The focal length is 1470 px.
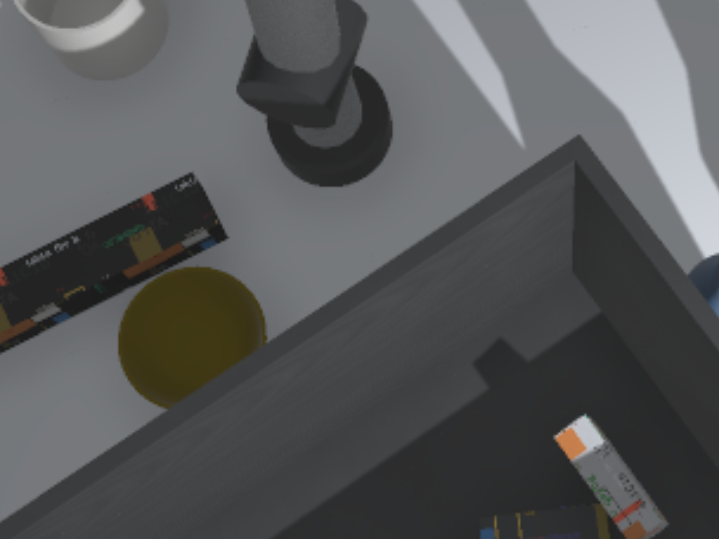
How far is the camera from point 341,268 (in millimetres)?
1044

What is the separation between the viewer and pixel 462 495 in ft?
3.230

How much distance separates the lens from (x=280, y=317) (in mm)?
1040

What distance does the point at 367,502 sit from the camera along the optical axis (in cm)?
99.2

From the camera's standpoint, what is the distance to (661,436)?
0.978 meters

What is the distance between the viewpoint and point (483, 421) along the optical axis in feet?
3.270

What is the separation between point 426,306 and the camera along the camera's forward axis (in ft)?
2.897

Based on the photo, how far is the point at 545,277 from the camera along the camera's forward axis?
0.992 m
